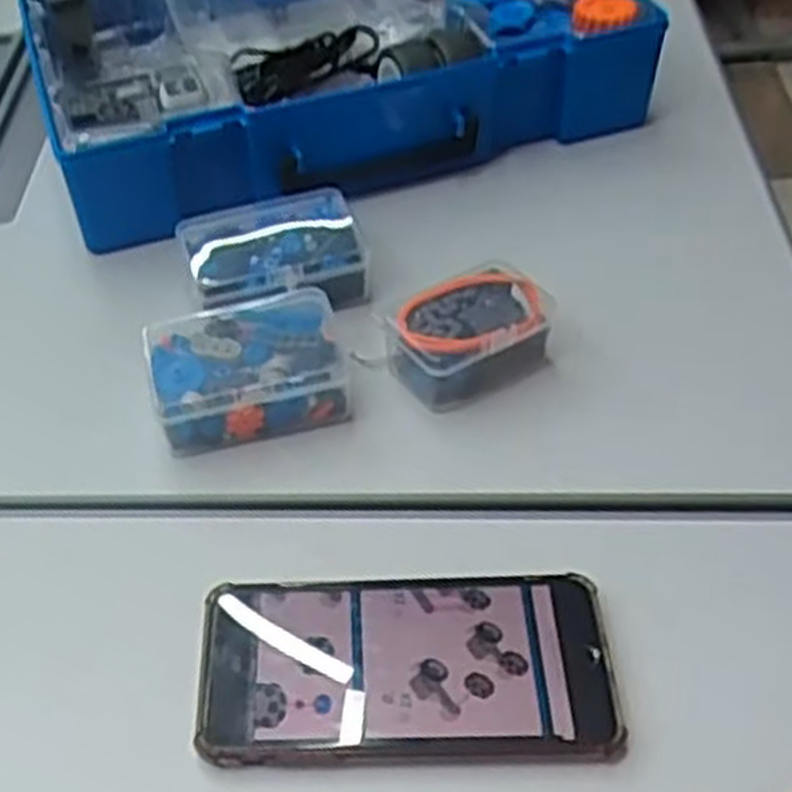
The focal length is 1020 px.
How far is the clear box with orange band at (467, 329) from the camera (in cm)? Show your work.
Endpoints: (389, 367), (549, 299)
Physical span ≈ 8.7 cm
Span in pixels = √((549 - 389)² + (367 - 299)²) = 174 px
Depth = focal length × physical span / span in pixels = 1020 × 8.7 / 174 = 51.0 cm
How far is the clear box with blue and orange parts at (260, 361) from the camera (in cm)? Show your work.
Endpoints: (152, 395), (343, 350)
Physical span ≈ 9.8 cm
Span in pixels = √((343 - 152)² + (395 - 350)²) = 196 px
Depth = focal length × physical span / span in pixels = 1020 × 9.8 / 196 = 51.0 cm
